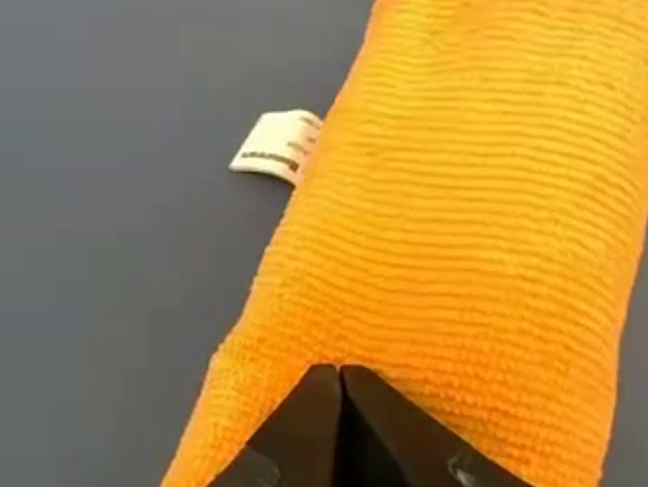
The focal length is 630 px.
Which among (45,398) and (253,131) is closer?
(45,398)

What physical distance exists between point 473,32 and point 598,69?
0.025 meters

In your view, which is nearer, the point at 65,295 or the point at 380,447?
the point at 380,447

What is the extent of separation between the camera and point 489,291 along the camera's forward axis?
0.108 m

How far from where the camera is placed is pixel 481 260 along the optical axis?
0.111 meters

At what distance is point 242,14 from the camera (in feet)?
0.643

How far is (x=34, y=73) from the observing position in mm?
174

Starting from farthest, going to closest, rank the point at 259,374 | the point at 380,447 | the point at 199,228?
the point at 199,228, the point at 259,374, the point at 380,447

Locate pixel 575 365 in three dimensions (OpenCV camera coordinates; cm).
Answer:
(4.2, 2.1, 10.7)

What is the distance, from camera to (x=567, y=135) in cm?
12.1

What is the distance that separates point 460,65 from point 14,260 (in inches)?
4.21

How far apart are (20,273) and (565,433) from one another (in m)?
0.117

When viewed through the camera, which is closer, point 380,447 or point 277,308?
point 380,447

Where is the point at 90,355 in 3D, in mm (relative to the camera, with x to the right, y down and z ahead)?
(-50, 24, 131)

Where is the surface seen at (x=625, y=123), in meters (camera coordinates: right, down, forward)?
(0.057, -0.022, 0.126)

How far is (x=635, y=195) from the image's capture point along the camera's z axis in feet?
0.404

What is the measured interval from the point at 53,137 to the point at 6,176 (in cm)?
1.6

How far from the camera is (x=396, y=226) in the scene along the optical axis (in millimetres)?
115

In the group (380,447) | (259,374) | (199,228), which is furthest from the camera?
(199,228)

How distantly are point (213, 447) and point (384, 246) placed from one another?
0.150 ft

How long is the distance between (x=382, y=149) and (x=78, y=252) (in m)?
0.075

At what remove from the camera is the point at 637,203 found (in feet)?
0.403

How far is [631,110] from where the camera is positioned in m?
0.127
